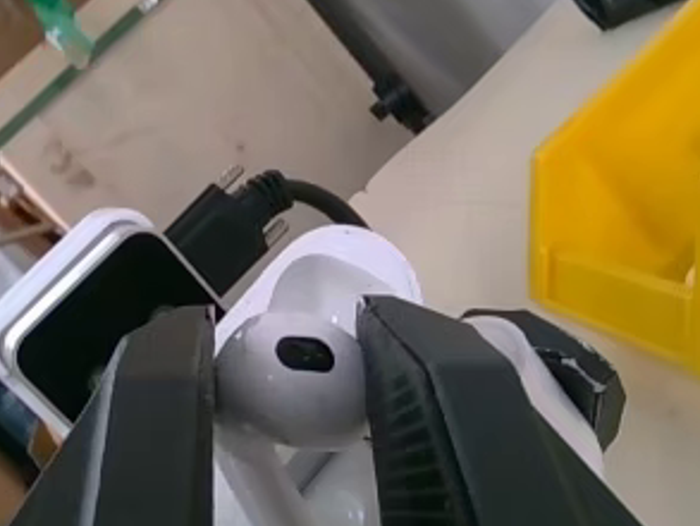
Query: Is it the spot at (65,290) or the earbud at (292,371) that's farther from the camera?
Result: The spot at (65,290), by depth.
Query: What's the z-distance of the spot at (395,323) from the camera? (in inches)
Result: 4 inches or so.
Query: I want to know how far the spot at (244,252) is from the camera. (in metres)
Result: It's about 0.23 metres away.
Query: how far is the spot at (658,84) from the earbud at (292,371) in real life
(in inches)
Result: 14 inches
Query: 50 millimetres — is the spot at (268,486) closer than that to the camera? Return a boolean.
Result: False
